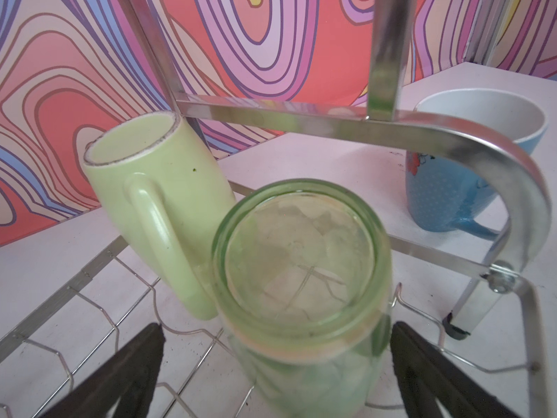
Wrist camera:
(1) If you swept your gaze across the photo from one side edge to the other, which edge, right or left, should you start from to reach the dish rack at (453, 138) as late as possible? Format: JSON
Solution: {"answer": "left"}
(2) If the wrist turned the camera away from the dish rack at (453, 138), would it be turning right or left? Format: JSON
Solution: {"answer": "left"}
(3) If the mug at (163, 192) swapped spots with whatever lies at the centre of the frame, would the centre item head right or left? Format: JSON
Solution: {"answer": "left"}
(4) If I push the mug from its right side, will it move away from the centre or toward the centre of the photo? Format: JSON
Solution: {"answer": "away from the centre"}
